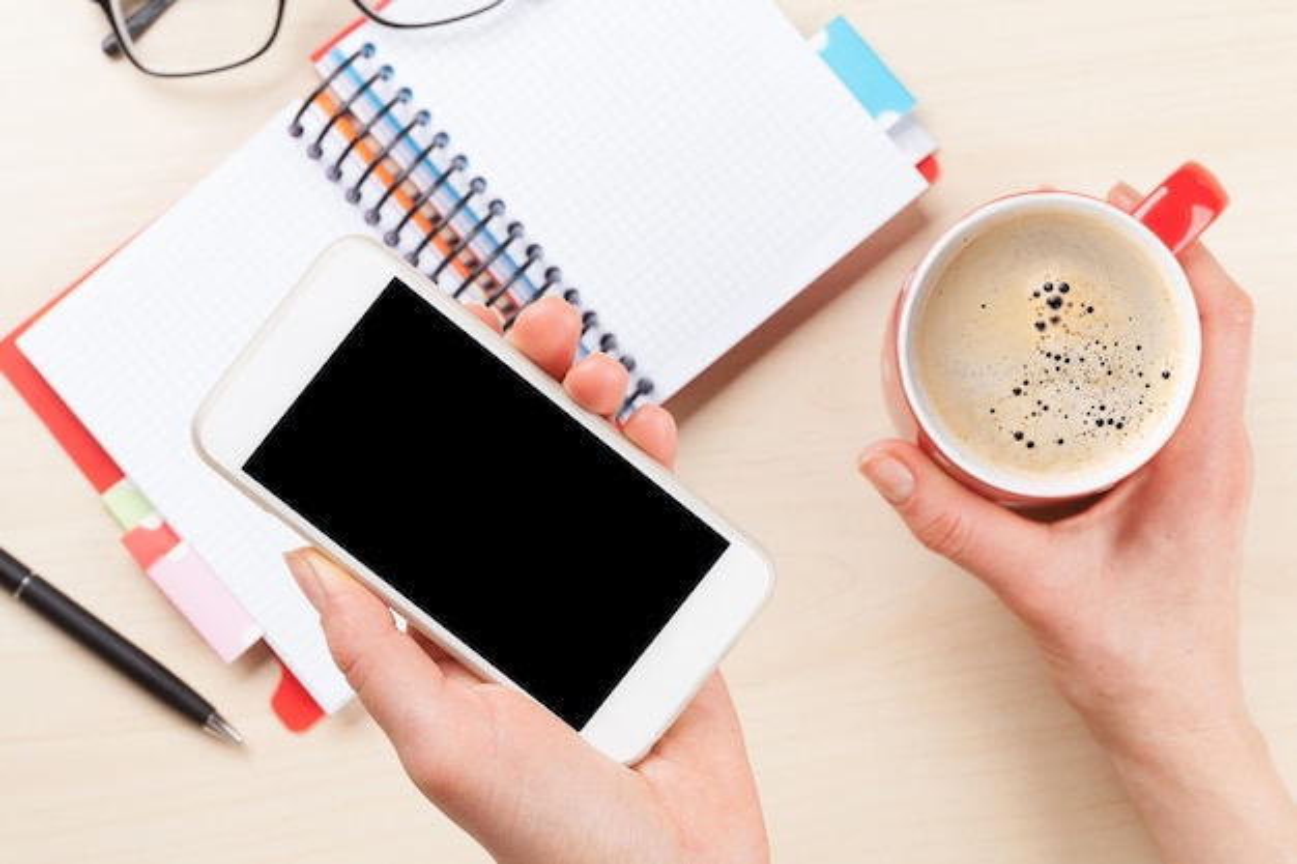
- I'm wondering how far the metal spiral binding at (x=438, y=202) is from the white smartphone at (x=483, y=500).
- Approx. 10.9 cm.
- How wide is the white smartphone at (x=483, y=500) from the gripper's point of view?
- Approx. 7.0 cm.
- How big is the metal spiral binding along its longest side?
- Approx. 12.9 cm.
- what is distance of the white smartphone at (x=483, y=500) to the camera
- Approx. 46.4 cm.
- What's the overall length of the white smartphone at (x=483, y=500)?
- Approx. 14.3 cm.
